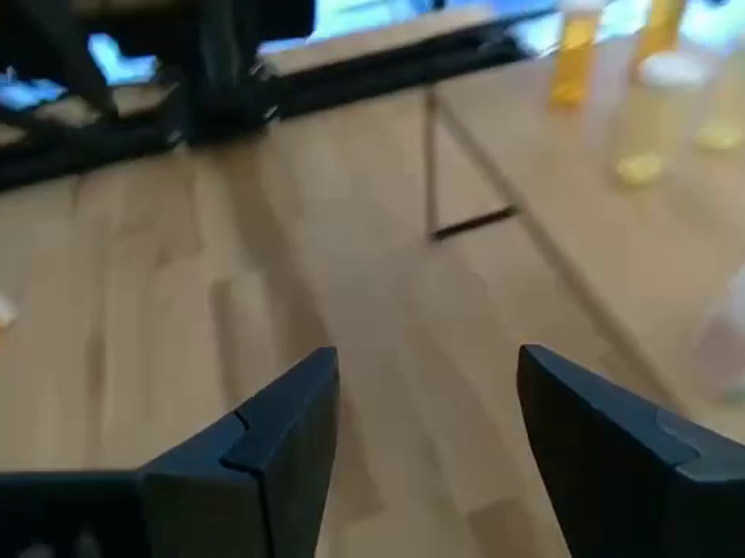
From the gripper's fingertips, what is the position of the white-capped yellow bottle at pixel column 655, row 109, in inches? Axes: x forward, y left, z up.
4.8, -4.4, 3.9
